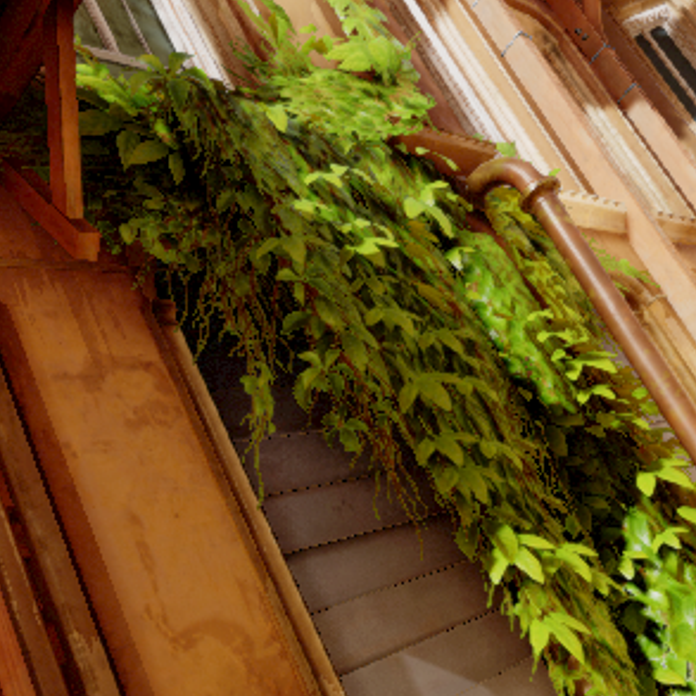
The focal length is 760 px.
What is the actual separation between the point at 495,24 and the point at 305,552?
636 cm

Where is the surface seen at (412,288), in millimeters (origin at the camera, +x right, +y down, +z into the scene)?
(344, -269, 3949)

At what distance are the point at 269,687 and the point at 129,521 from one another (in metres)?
0.74

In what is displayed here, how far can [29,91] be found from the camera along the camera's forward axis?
3.52 metres

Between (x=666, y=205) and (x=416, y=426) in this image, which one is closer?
(x=416, y=426)

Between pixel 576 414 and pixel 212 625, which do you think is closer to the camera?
pixel 212 625

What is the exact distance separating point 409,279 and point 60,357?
1784mm

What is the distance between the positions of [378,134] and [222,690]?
325cm

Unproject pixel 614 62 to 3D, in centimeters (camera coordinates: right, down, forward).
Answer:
(317, -325, 930)

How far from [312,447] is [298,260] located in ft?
2.85

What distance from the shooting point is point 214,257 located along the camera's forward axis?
3.46 metres

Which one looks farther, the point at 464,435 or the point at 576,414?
the point at 576,414

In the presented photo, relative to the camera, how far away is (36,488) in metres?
2.64

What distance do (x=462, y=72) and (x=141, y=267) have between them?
16.9 feet

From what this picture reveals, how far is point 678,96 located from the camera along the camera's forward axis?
10154 millimetres

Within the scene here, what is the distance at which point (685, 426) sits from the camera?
12.4ft

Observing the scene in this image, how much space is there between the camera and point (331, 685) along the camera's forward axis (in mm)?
2721

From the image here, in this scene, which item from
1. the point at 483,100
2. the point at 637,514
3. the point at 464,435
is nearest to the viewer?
the point at 464,435

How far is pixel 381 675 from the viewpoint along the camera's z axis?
297 centimetres

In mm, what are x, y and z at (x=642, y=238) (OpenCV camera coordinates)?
(2601, -912, 6664)

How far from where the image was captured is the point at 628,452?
393 cm

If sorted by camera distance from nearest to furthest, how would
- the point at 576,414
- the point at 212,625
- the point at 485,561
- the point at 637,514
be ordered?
the point at 212,625 → the point at 485,561 → the point at 637,514 → the point at 576,414

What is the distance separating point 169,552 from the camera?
2.60m
